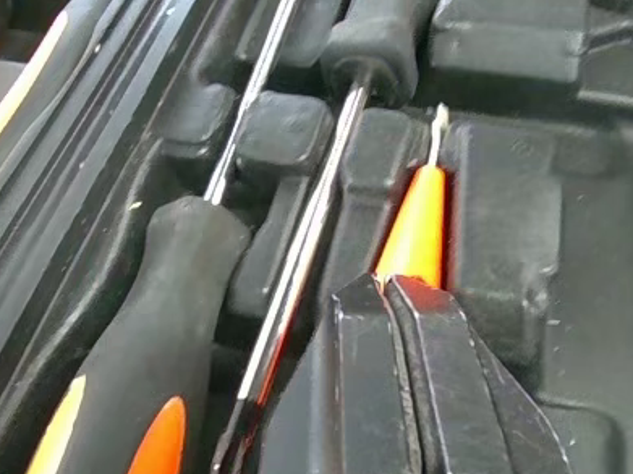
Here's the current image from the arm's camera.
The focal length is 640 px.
direct distance pixel 517,146–the slim orange screwdriver near 415,224: 27 millimeters
the slim orange screwdriver near 415,224 distance to camera: 118 millimeters
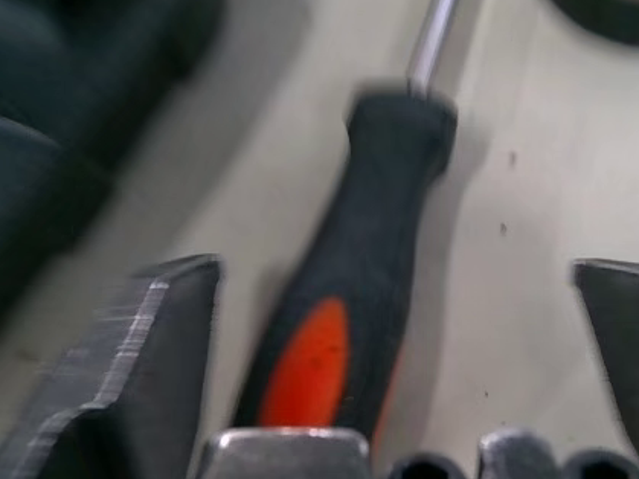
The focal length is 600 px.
direct distance pixel 256,386–the screwdriver near 342,305: 21 millimeters
pixel 465,365 distance to camera: 120 millimeters
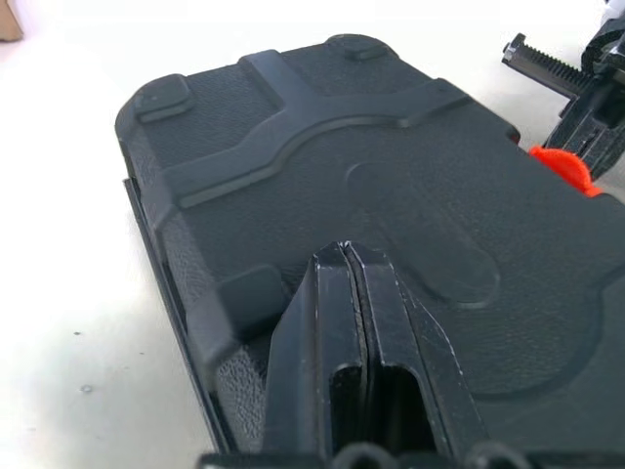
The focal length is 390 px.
direct distance pixel 290,143–the lid near 392,166: 33 millimeters
the lid near 392,166 distance to camera: 123 millimeters
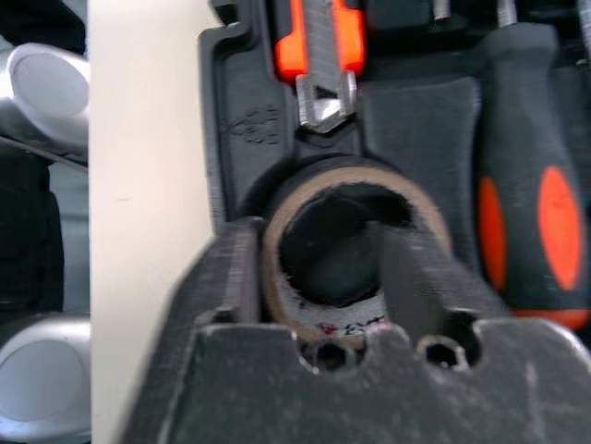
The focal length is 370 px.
direct distance pixel 154,162–pixel 572,111: 138 millimeters
the tape roll near 352,245 distance to camera: 109 millimeters
